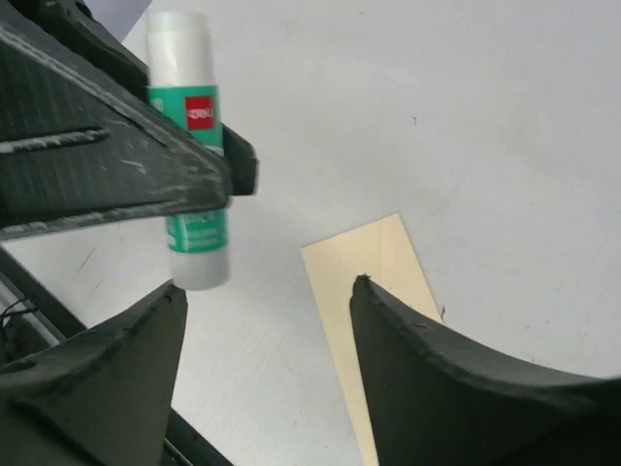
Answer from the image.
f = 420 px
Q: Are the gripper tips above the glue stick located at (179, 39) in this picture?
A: No.
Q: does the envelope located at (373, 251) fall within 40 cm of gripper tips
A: Yes.
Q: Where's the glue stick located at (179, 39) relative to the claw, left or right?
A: Left.
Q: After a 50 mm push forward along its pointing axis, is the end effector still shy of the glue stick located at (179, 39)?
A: No.
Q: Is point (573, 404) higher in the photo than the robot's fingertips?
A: No.
